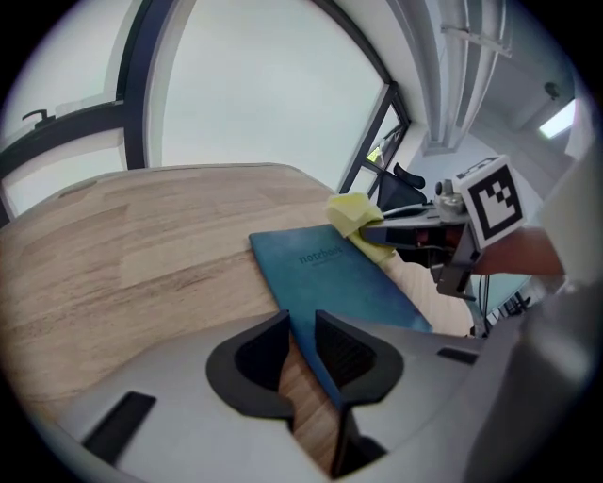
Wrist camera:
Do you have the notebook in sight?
Yes

